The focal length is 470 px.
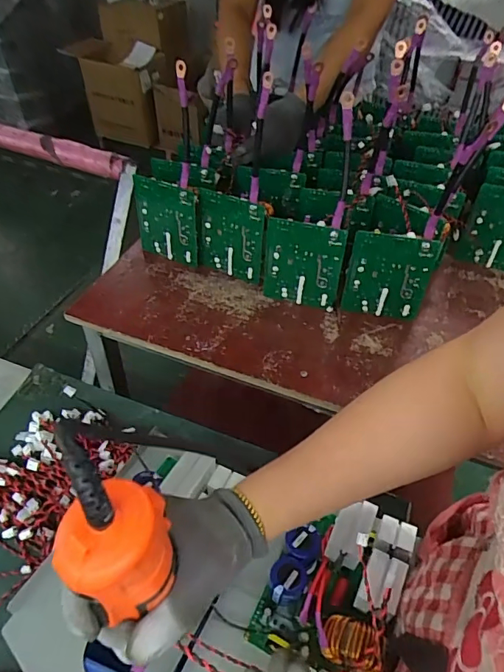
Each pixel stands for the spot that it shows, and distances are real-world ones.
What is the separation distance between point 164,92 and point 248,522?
2143mm

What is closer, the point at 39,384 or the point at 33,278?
the point at 39,384

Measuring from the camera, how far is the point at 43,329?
168.7 cm

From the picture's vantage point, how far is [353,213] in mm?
769

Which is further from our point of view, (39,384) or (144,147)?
(144,147)

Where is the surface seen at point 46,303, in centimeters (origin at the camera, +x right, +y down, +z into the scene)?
(-88.3, -14.1, 200.6)

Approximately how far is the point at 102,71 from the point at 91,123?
0.324 metres

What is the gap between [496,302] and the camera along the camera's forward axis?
0.809 metres

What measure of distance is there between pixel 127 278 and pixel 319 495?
0.593 m

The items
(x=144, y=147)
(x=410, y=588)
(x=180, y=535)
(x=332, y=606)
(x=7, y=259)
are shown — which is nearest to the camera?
(x=180, y=535)

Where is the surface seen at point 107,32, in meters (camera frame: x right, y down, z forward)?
(-0.672, -1.411, 2.165)

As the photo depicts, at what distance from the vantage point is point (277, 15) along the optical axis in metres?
0.903

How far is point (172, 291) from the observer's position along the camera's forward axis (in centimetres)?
79.1

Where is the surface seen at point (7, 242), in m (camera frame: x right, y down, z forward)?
(-1.084, -0.413, 2.069)

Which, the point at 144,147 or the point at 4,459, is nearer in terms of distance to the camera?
the point at 4,459

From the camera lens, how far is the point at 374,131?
0.919 m

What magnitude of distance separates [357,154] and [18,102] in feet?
6.400

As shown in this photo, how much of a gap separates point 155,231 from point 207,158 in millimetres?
154

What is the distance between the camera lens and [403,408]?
0.328m

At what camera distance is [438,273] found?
33.86 inches

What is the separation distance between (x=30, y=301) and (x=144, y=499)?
199.5 cm

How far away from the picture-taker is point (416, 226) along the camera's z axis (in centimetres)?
73.8

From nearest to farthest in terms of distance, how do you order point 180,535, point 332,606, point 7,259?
1. point 180,535
2. point 332,606
3. point 7,259
